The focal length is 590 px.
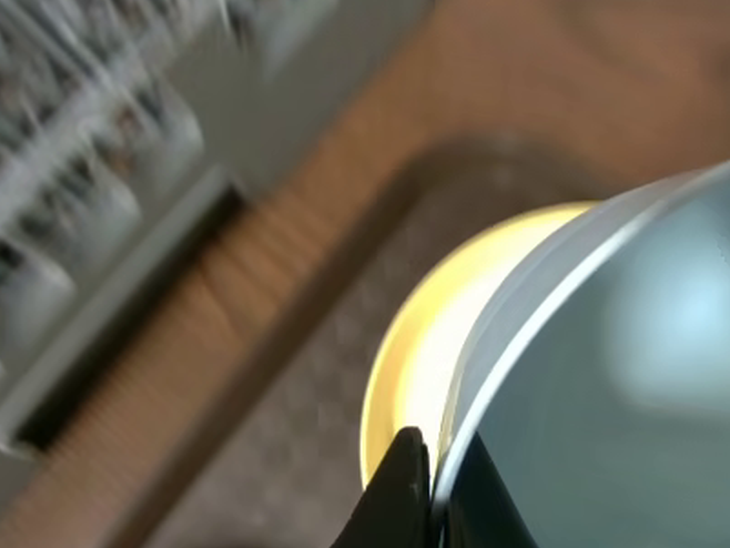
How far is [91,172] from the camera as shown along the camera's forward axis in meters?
0.231

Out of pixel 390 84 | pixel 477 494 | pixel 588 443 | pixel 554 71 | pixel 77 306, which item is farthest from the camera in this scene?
pixel 390 84

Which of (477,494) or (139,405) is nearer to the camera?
(477,494)

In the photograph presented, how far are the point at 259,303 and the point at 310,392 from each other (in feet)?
0.169

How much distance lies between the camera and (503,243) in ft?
0.807

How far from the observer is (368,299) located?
274 mm

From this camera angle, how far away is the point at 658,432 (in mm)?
128

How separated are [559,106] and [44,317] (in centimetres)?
25.0

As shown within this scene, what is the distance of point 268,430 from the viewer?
0.862 feet

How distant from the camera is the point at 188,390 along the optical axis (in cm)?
27.9

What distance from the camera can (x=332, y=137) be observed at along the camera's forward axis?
1.033 ft

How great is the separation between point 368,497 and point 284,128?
9.61 inches

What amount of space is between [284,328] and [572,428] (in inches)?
6.86

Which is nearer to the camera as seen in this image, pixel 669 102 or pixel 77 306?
pixel 77 306

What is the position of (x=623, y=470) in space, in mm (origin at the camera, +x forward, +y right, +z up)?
(128, 58, -45)

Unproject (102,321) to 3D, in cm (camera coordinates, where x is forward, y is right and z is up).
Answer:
(27.1, -11.3, -2.0)

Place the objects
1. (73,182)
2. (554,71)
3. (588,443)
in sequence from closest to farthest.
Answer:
(588,443)
(73,182)
(554,71)

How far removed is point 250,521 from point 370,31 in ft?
0.783

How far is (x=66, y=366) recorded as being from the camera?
268 mm

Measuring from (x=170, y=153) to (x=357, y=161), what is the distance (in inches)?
3.66

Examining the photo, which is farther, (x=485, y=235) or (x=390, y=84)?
(x=390, y=84)

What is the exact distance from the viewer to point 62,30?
0.355m

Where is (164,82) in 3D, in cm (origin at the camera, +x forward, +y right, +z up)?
(23.2, -7.5, 7.3)
